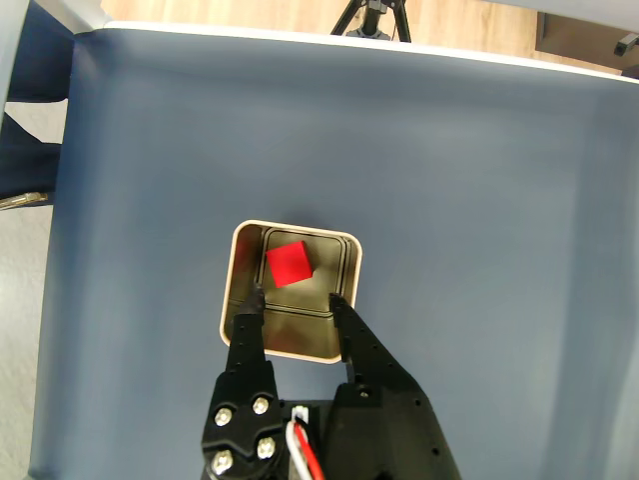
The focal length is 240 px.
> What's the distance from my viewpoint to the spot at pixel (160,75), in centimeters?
I'd estimate 22.5 cm.
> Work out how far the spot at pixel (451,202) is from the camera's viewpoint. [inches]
Maybe 9.0 in.
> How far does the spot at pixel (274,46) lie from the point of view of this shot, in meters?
Depth: 0.218 m.
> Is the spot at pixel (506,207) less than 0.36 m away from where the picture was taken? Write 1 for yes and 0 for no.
1
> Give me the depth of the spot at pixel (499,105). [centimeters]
Estimated at 22.0 cm.
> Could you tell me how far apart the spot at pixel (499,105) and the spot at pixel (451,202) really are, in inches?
About 3.7 in apart.
